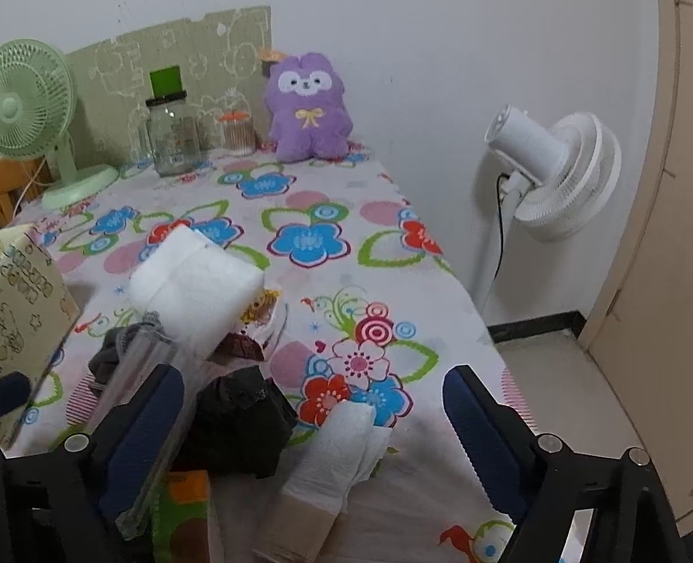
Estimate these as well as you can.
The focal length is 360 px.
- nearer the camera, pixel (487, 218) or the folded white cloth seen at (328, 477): the folded white cloth seen at (328, 477)
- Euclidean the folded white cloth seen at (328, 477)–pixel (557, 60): 36.3 inches
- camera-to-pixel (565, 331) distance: 47.9 inches
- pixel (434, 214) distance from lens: 32.2 inches
